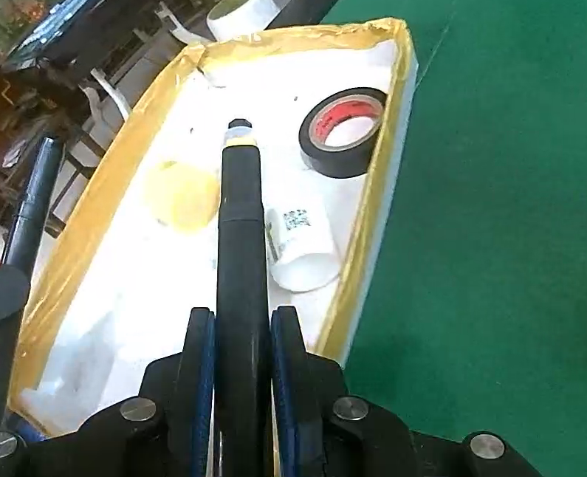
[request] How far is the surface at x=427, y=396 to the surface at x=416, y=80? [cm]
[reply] Best guess: 18.6 centimeters.
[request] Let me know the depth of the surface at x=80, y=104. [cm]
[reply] Estimated at 194.4 centimeters.
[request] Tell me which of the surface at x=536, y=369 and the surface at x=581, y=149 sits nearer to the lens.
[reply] The surface at x=536, y=369 is closer to the camera.
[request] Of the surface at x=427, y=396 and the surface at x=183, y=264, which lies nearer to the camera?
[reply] The surface at x=427, y=396, by the look of it.
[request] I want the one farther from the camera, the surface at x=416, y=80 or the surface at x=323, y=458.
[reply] My answer is the surface at x=416, y=80.
